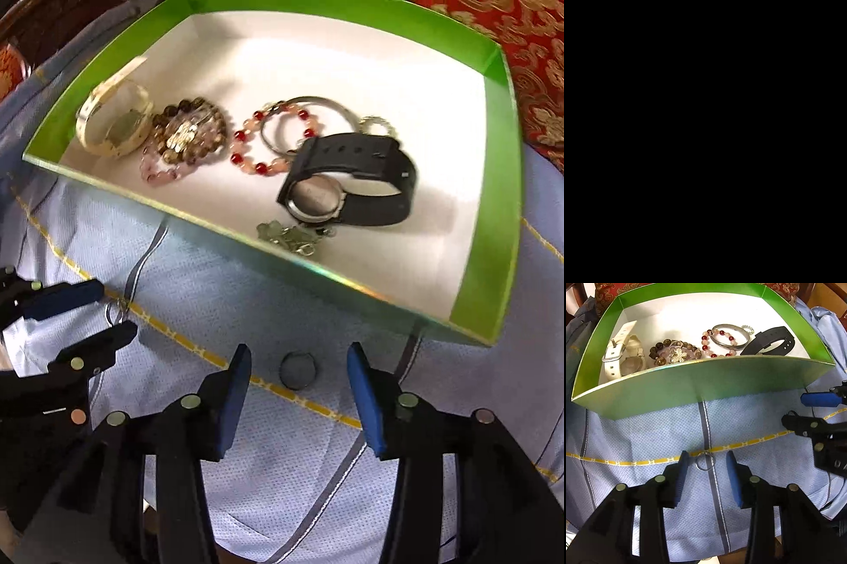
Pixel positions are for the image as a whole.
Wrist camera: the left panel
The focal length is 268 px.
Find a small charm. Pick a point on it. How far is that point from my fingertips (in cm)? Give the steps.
Where the fingertips would meet: pixel (304, 357), depth ~ 12.9 cm
Small charm: pixel (292, 237), depth ~ 14.7 cm
Forward = object depth - fingertip depth = 14.7 - 12.9 = 1.8 cm
Right of the fingertips ~ -0.7 cm
Down from the fingertips ~ -6.2 cm
Straight-line distance = sqrt(forward**2 + right**2 + down**2) = sqrt(1.8**2 + (-0.7)**2 + (-6.2)**2) = 6.5 cm
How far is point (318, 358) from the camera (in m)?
0.145
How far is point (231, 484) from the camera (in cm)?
13.1
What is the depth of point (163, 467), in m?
0.049
